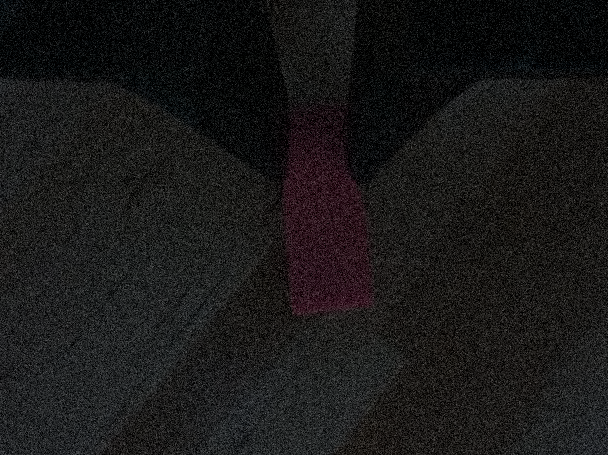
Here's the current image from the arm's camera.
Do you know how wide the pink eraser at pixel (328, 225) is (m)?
0.018 m
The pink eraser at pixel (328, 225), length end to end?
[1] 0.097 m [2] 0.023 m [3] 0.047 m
[3] 0.047 m
